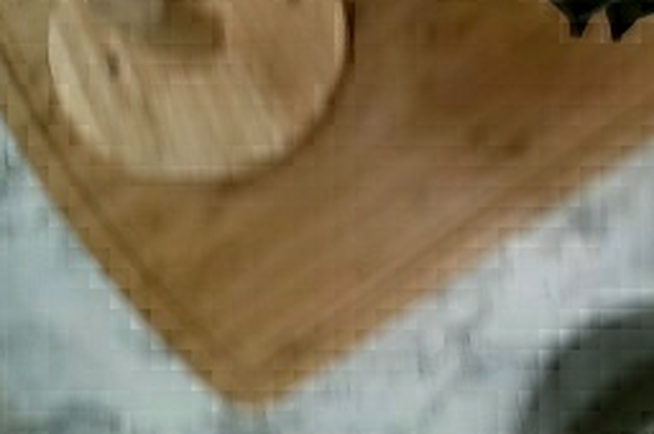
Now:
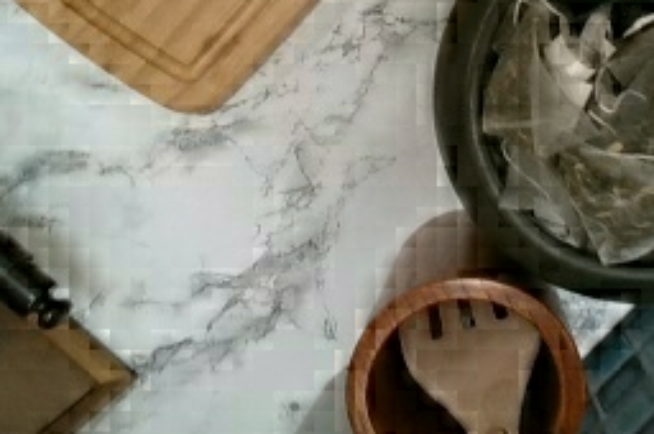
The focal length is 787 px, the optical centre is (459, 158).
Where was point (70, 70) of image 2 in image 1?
[129, 335]
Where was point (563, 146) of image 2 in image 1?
out of view
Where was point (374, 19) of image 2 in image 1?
[457, 338]
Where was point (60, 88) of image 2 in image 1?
[114, 348]
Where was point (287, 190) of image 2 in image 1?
out of view
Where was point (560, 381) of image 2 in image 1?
out of view
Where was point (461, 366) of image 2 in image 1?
out of view
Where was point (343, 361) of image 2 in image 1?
out of view
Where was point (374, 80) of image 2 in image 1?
[444, 404]
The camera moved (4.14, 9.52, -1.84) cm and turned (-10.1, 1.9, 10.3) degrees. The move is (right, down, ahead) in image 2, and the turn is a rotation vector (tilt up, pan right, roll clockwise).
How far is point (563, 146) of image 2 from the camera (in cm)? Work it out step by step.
In image 1: out of view, so can't triangulate
Depth ≈ 28.6 cm
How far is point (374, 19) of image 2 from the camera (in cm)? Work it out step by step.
In image 1: (457, 338)
Lens distortion: small
With the camera's turn undone = (457, 338) rotated by (10.1, -1.9, -10.3) degrees = (451, 197)
Disparity in y = 197 - 19 = 178 px
Pixels from centre = 197 - 158 = 39 px
Depth = (focal length * move down - pixels from centre * move ahead) / disparity = (787 * 9.52 - 39 * (-1.84)) / 178 = (7492.24 - (-71.76)) / 178 = 7564 / 178 = 42.5 cm
